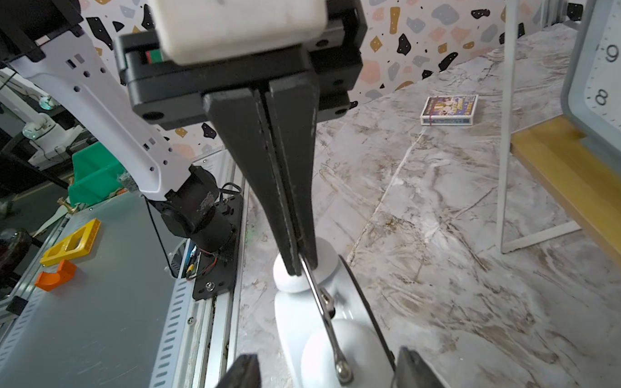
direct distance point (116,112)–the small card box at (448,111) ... 0.498 metres
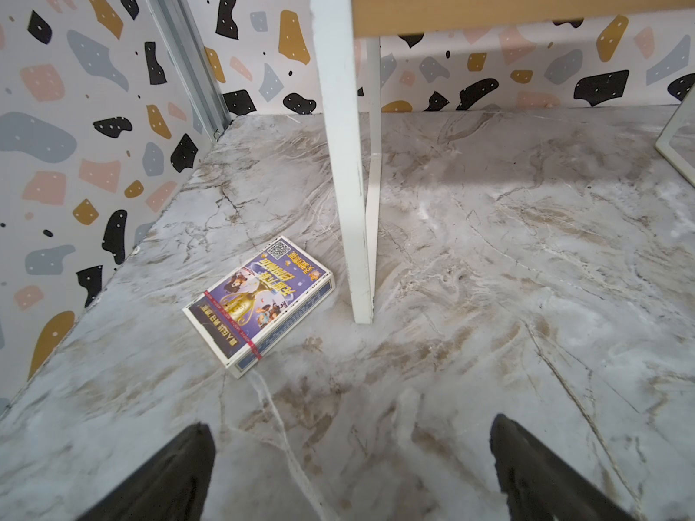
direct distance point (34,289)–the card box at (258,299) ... 0.229 metres
